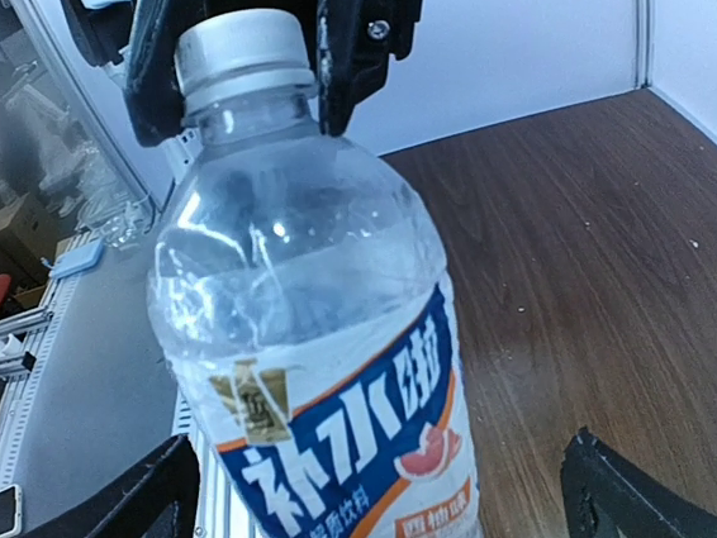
**Give me the in-plane correction for aiming the gripper at the white cap at x=248, y=51.**
1.0 in left and 3.5 in up, then it's aligned.

**Determine if the end effector, advanced 2 in along its pointing direction, would still be short of the white cap at x=248, y=51. Reply YES or NO.**
NO

